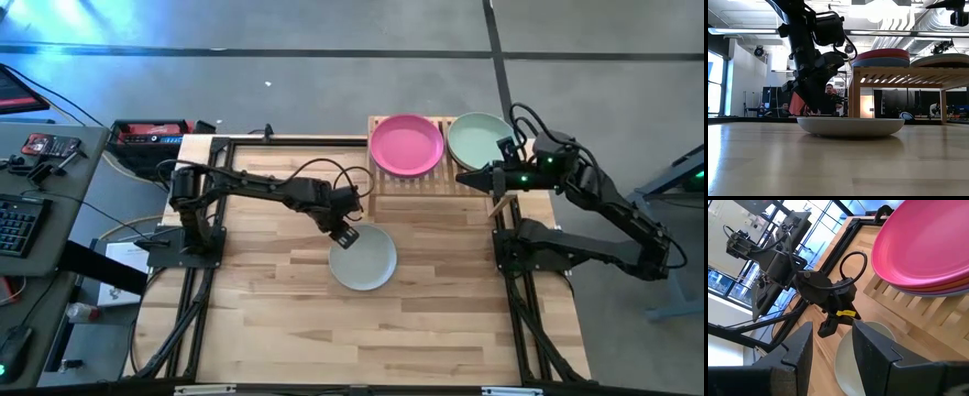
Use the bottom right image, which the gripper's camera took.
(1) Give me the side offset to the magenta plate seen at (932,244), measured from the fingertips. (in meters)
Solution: right: 0.146 meters
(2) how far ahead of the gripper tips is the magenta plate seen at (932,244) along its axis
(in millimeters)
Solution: 149 millimeters
